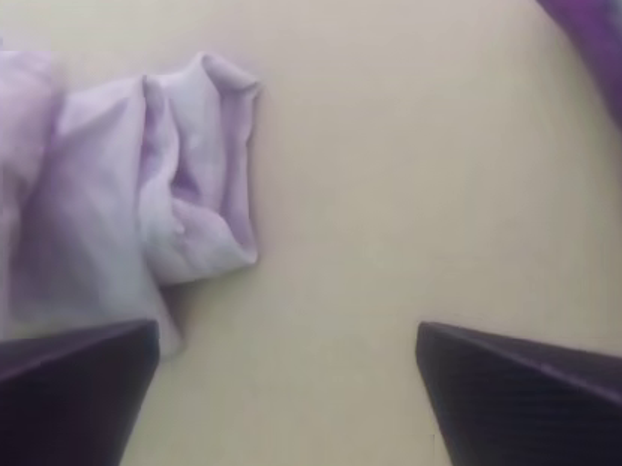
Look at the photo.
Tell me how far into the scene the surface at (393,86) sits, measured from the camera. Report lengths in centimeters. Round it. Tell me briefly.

Relative to the camera, the surface at (393,86) sits at a depth of 29 cm.

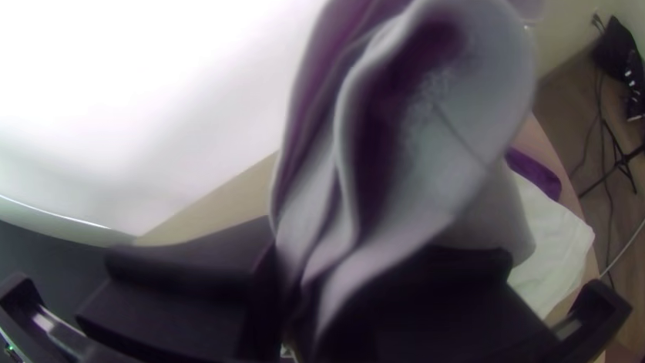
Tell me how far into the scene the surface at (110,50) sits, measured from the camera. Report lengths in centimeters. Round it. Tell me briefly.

Relative to the camera, the surface at (110,50) sits at a depth of 31 cm.

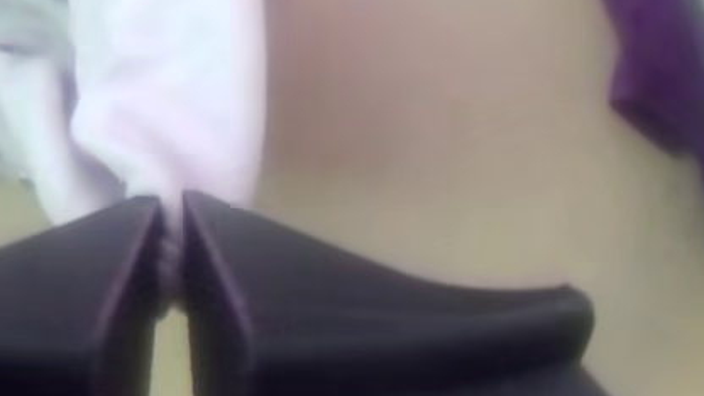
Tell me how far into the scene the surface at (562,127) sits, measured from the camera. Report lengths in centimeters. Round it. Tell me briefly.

Relative to the camera, the surface at (562,127) sits at a depth of 28 cm.

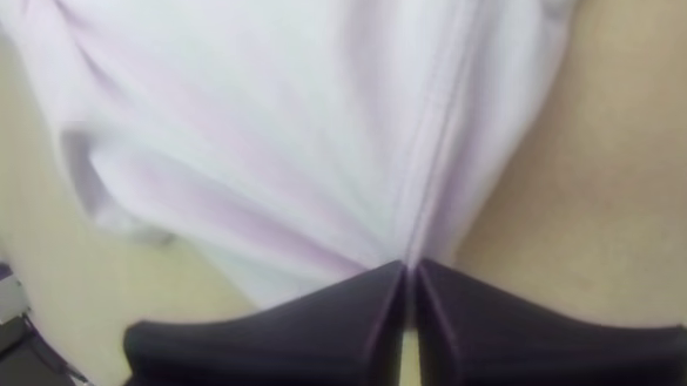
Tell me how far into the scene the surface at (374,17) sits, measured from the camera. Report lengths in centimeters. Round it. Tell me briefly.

Relative to the camera, the surface at (374,17) sits at a depth of 13 cm.

